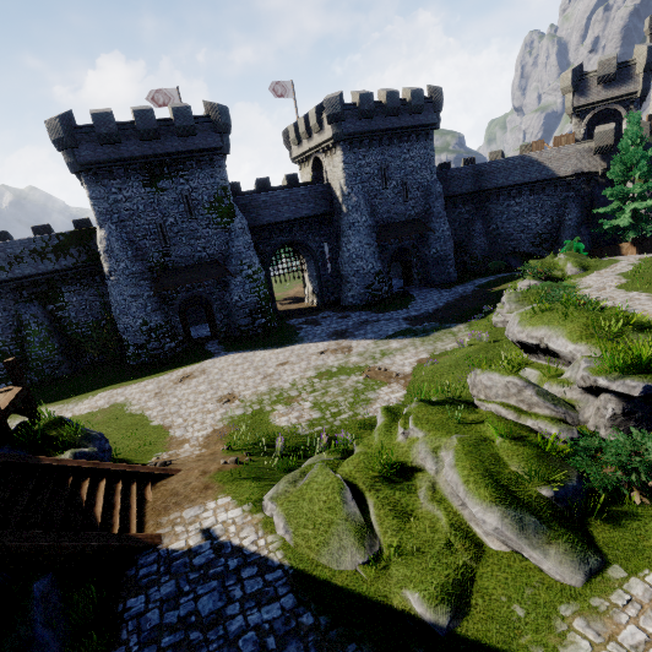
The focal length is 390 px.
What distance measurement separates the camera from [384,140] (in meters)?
35.5

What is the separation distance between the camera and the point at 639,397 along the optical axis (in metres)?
8.40

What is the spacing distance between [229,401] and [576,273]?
22627 mm

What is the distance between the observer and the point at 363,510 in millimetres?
7959

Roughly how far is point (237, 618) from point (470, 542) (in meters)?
4.27

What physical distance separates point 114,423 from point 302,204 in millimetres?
24885

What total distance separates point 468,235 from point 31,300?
4094 cm

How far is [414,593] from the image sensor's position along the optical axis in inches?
240

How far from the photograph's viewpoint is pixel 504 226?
138 ft

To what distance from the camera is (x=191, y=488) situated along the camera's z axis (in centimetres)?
1017

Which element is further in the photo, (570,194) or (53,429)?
(570,194)

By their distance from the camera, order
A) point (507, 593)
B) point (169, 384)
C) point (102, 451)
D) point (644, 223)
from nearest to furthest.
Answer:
point (507, 593) < point (102, 451) < point (169, 384) < point (644, 223)

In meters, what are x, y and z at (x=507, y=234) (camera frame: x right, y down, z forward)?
(18.77, -9.39, 42.07)

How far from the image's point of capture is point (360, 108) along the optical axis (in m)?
33.0

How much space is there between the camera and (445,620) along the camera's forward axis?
5.77m

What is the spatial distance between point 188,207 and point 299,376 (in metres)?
16.8

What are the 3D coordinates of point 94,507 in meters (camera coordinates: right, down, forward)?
(-5.49, 4.32, 8.88)

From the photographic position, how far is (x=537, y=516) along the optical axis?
263 inches

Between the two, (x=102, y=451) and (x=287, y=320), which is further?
(x=287, y=320)

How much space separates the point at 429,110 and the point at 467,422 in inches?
1356

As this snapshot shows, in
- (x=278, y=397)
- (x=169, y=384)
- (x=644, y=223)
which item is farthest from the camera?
(x=644, y=223)

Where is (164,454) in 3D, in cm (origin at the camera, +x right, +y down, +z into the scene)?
(-654, 518, 1535)

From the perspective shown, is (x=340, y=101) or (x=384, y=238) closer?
(x=340, y=101)
